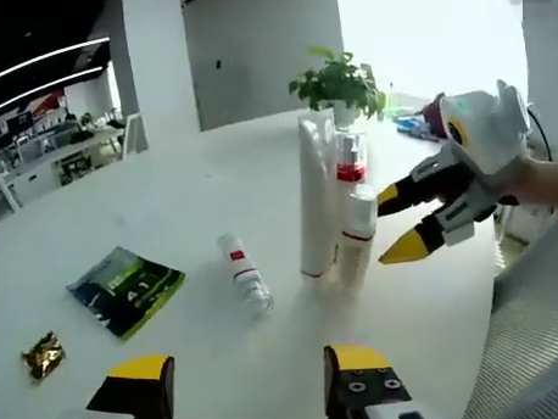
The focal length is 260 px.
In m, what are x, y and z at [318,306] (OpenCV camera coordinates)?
(0.044, 0.101, 0.258)

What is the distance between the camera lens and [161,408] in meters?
0.057

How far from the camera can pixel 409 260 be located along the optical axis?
21.4cm

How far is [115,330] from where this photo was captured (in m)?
0.220

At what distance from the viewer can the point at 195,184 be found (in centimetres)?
58.0

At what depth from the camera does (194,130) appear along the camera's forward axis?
2897 mm

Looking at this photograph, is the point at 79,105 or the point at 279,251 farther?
the point at 79,105

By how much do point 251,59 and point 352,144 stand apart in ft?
10.006

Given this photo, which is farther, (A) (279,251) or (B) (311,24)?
(B) (311,24)

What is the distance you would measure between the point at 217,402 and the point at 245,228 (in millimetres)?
268

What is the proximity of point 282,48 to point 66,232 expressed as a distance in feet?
9.153

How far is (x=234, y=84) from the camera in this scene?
3012mm

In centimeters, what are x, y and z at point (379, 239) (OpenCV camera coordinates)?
(14.8, 4.1, 35.7)

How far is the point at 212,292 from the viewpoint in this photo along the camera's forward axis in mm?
280

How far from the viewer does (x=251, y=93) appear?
2947 millimetres

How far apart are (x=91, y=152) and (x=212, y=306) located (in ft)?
14.222

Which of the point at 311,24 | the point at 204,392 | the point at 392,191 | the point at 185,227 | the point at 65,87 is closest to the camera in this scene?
the point at 204,392

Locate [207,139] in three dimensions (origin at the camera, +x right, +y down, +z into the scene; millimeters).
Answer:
(-292, -299, 1030)

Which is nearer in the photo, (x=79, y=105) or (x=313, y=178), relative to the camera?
(x=313, y=178)

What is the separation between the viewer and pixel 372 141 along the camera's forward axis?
0.855m

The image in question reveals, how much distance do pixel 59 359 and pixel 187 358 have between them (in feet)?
0.529

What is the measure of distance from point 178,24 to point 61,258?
119.24 inches

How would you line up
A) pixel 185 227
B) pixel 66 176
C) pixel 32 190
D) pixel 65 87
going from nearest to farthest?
pixel 185 227, pixel 32 190, pixel 66 176, pixel 65 87
